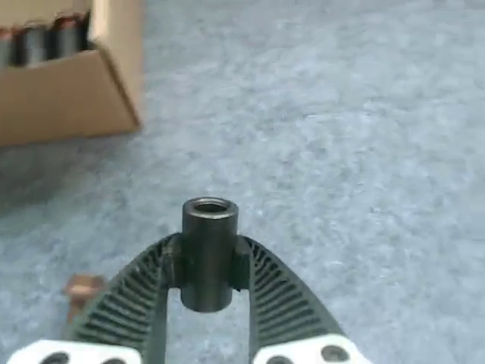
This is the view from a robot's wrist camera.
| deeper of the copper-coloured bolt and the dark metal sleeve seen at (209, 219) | the copper-coloured bolt |
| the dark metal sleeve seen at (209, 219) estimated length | 4cm |
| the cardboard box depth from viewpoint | 15cm |
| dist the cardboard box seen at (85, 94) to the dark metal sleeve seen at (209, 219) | 9cm |
